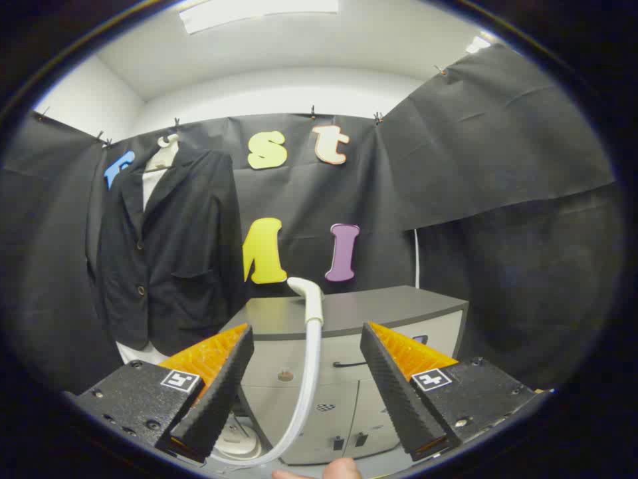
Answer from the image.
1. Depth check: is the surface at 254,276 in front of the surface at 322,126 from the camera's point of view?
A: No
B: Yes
B
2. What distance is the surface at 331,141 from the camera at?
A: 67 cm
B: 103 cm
B
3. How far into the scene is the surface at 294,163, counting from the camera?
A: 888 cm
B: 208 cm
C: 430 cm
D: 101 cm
D
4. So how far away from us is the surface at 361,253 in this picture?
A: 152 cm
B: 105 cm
B
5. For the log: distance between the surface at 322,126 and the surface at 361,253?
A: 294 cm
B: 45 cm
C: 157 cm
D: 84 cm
D
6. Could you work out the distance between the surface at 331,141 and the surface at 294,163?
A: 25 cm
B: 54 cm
A
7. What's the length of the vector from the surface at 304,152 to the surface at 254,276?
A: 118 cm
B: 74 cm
B
